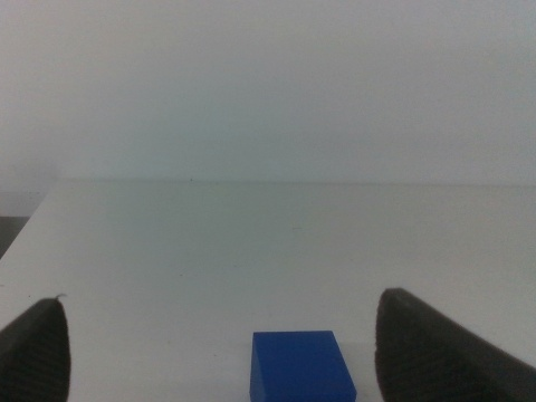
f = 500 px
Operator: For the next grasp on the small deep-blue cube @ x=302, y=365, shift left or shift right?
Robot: Right.
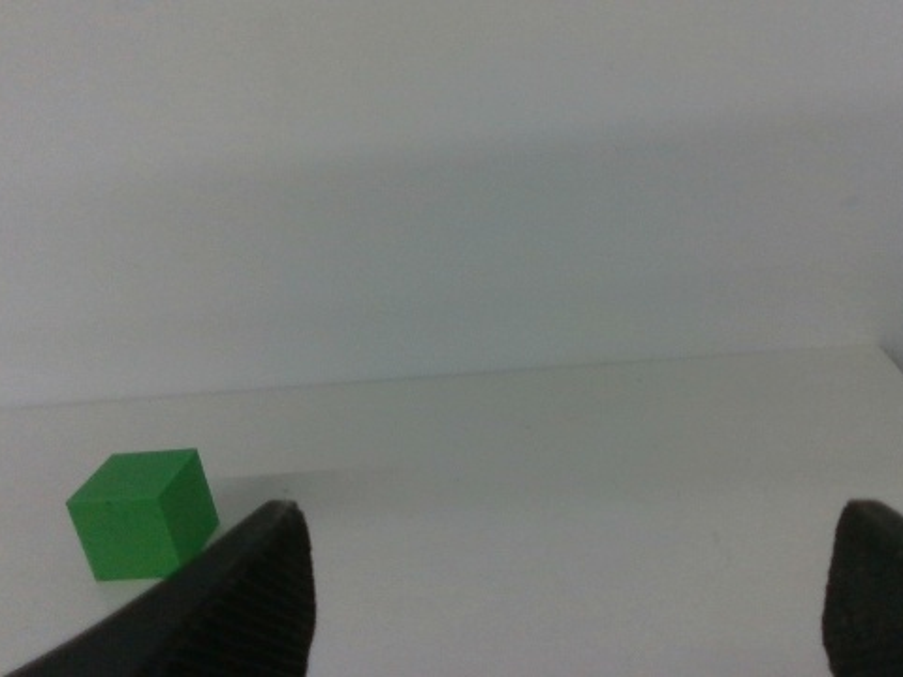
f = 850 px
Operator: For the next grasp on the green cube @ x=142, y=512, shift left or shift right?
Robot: Left.
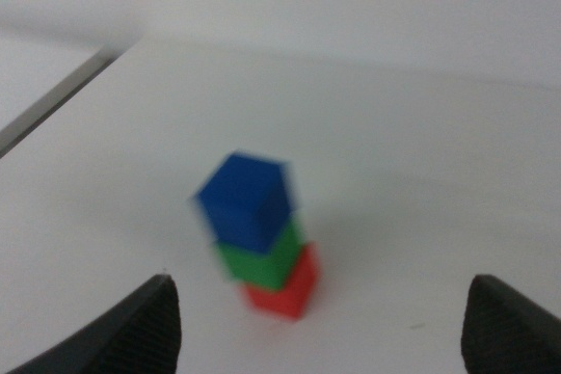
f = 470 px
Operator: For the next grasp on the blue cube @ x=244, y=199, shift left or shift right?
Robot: Left.
